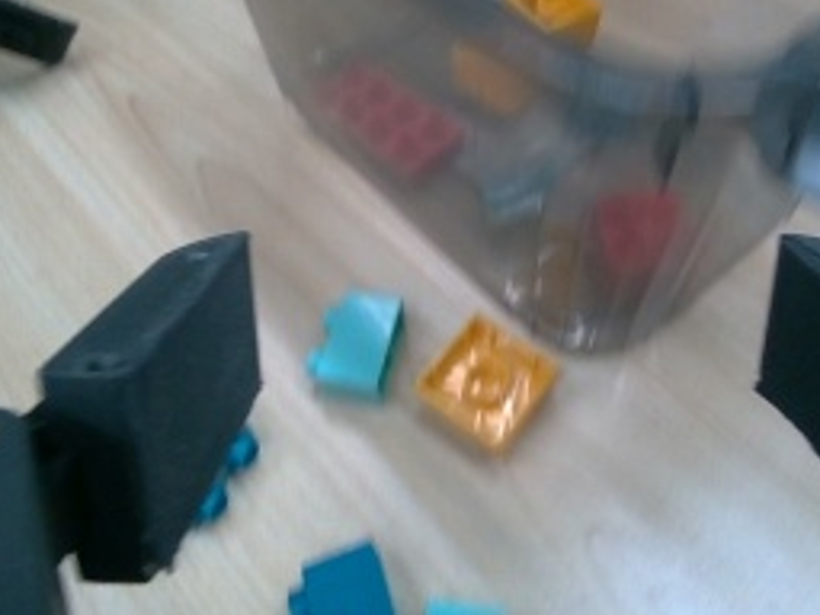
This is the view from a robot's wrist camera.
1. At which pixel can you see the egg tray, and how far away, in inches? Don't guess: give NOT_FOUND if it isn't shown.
NOT_FOUND
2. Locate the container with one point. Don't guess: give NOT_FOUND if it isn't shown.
(671, 100)
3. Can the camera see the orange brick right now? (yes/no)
yes
